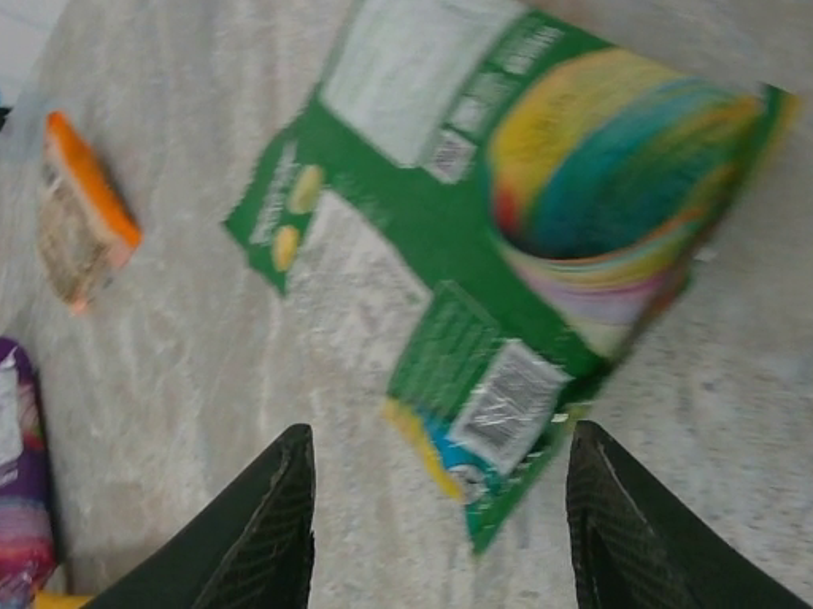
Input: Horizontal alignment with the green packet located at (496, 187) requires moving which way, left or right?
Output: right
